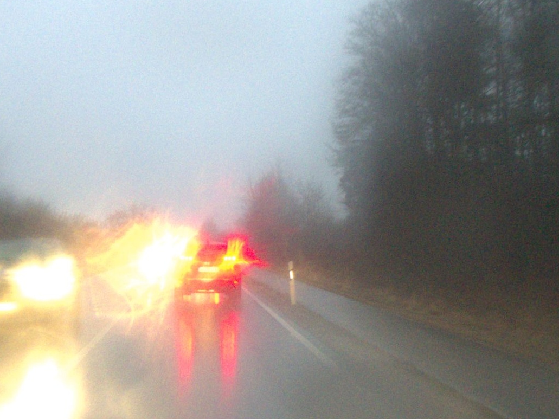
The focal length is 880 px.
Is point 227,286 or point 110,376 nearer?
point 110,376

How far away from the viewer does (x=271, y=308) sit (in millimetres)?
20933

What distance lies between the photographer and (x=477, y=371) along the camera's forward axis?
12.1 meters

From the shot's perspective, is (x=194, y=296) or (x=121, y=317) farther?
(x=194, y=296)

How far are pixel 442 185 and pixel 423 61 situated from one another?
587 cm

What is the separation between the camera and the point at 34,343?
1506cm

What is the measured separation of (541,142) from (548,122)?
11.8 ft

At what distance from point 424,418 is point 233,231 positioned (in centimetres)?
1391

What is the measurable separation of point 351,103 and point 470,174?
8.95m

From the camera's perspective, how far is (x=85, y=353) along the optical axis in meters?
11.8

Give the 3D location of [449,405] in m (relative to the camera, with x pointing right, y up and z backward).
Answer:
(1.73, -1.90, -8.99)

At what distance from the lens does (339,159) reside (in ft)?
120

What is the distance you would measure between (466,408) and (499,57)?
1423 cm

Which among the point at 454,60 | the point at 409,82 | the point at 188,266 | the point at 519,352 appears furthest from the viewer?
the point at 409,82

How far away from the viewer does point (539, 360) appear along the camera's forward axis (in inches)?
539

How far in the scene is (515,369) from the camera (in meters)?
12.3

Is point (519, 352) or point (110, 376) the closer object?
point (110, 376)

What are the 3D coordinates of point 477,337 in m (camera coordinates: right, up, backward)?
(3.70, -2.29, -16.62)

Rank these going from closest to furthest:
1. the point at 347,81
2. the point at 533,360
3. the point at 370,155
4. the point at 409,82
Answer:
the point at 533,360
the point at 409,82
the point at 370,155
the point at 347,81

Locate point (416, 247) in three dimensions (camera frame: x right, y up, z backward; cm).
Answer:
(748, -202, -4849)

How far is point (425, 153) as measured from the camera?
119 feet

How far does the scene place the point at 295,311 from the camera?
20.8 m

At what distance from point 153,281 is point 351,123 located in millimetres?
15658
